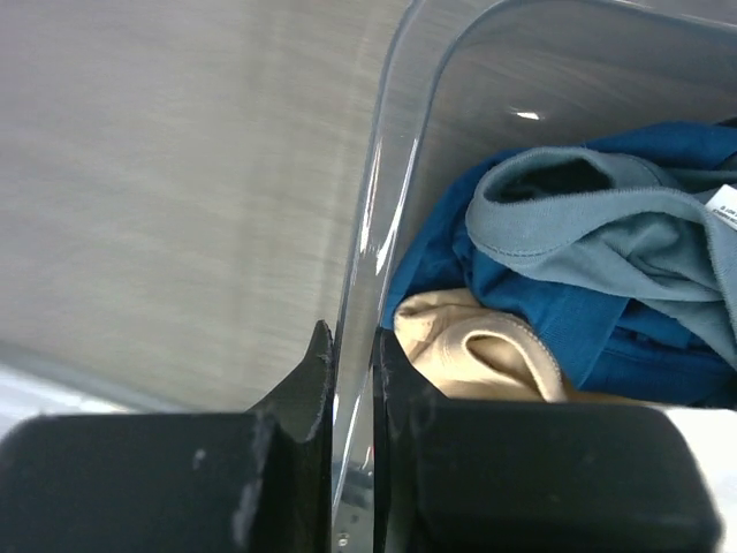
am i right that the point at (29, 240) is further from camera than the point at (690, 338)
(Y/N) Y
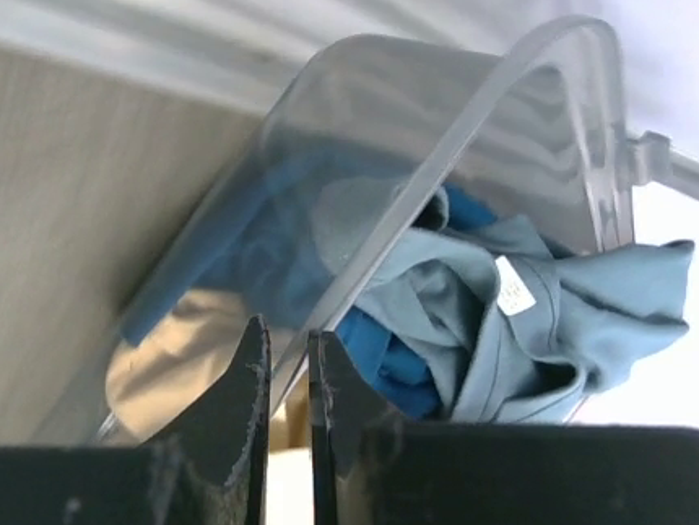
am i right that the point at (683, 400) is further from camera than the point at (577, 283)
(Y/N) Y
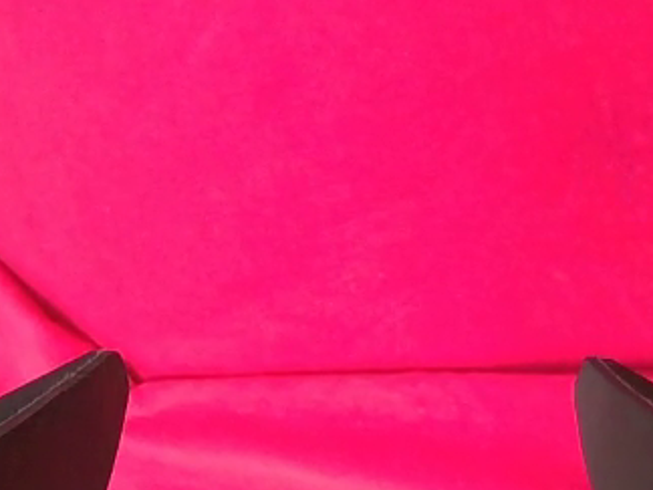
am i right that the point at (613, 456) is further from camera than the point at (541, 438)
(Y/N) N
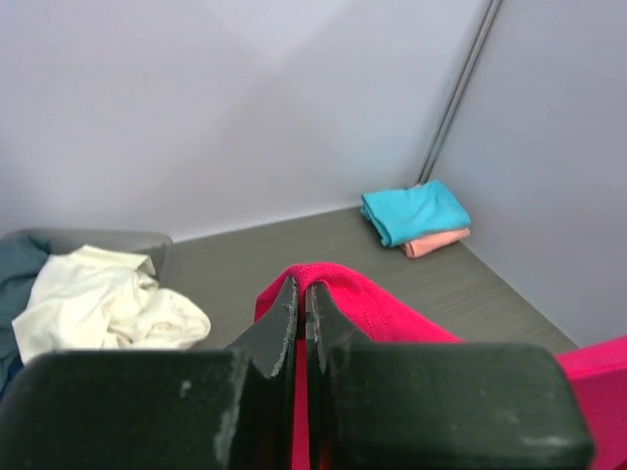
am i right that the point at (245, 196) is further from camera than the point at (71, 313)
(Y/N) Y
